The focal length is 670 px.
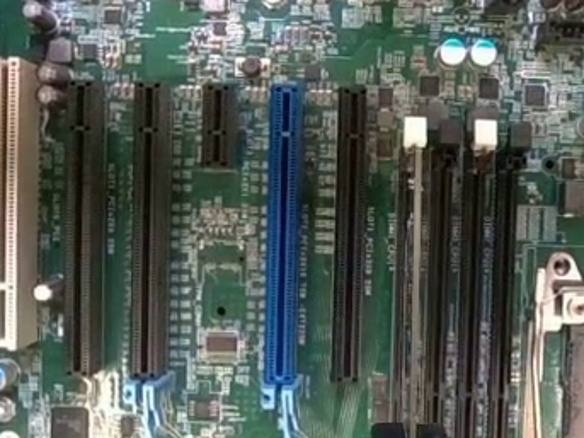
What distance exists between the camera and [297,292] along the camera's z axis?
0.213 meters

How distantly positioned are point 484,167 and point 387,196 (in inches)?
1.24

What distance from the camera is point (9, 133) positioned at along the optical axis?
0.203 meters

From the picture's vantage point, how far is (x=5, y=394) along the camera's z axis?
220 millimetres

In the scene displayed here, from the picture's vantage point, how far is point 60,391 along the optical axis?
0.219 m

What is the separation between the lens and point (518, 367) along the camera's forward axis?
206 millimetres

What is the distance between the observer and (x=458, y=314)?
207 mm

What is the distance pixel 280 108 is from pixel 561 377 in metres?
0.122

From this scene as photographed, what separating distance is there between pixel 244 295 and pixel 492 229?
0.081m

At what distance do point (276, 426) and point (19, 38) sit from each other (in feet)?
0.479

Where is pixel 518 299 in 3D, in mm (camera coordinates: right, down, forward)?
(72, 25, 206)

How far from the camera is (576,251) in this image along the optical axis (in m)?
0.205

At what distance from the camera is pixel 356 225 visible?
206 mm

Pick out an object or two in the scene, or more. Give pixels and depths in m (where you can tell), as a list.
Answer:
- motherboard (225, 266): 0.215 m
- ram (416, 334)

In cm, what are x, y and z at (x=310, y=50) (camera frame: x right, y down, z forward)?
(0.6, -5.3, 21.2)
